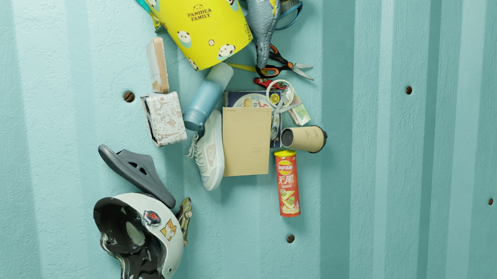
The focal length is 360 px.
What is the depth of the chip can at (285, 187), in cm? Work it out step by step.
Opposite edges: (284, 149), (289, 217)
Physical size parallel to the image plane ~ 22.0 cm
Size in the image = sqrt((289 - 284)**2 + (217 - 149)**2) = 68 px
Distance = focal length * physical size / size in the image = 360 * 22.0 / 68 = 116.5 cm
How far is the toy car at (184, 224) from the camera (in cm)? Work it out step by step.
Opposite edges: (191, 200), (183, 245)
Physical size parallel to the image plane ~ 13.5 cm
Size in the image = sqrt((191 - 183)**2 + (245 - 200)**2) = 46 px
Distance = focal length * physical size / size in the image = 360 * 13.5 / 46 = 105.7 cm
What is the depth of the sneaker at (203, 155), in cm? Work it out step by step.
Opposite edges: (212, 110), (217, 187)
Physical size parallel to the image plane ~ 22.2 cm
Size in the image = sqrt((217 - 212)**2 + (187 - 110)**2) = 77 px
Distance = focal length * physical size / size in the image = 360 * 22.2 / 77 = 103.8 cm
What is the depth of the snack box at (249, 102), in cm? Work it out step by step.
Opposite edges: (222, 96), (281, 96)
Physical size parallel to the image plane ~ 18.0 cm
Size in the image = 281 - 222 = 59 px
Distance = focal length * physical size / size in the image = 360 * 18.0 / 59 = 109.8 cm
